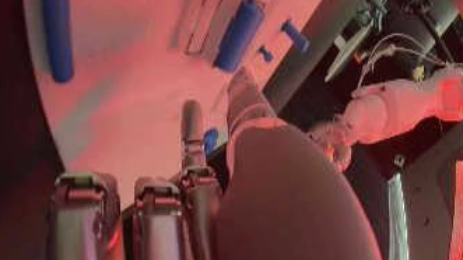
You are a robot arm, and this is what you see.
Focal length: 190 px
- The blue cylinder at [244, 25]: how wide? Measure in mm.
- The blue cylinder at [244, 25]: about 23 millimetres.
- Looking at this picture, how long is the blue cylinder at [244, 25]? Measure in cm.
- Best guess, 6.0 centimetres.
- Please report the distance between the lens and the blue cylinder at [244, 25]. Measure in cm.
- 14.7 centimetres, roughly.
